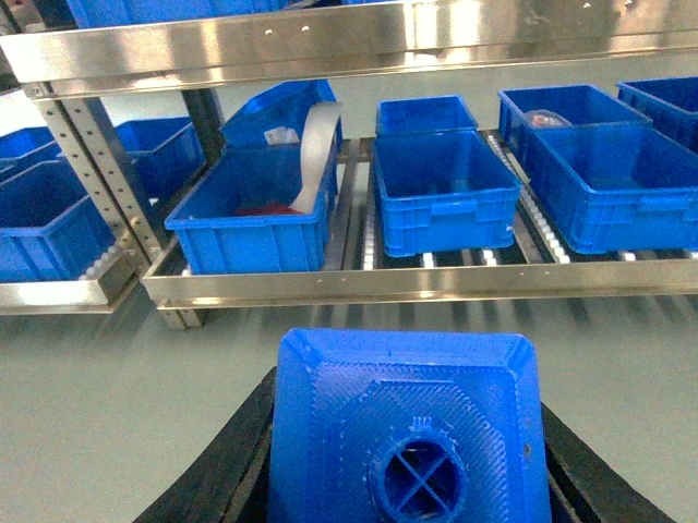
Question: How far from the camera would you say pixel (x=175, y=223) is? Round it. Tell me briefly.
Answer: Maybe 98 cm.

Question: How do pixel (x=509, y=399) and pixel (x=602, y=217) compare, which is closer to the camera? Tell me briefly.
Answer: Pixel (x=509, y=399), it seems.

Question: distance from camera to pixel (x=325, y=336)? Round it. Tell me briefly.
Answer: It's 7 cm away.

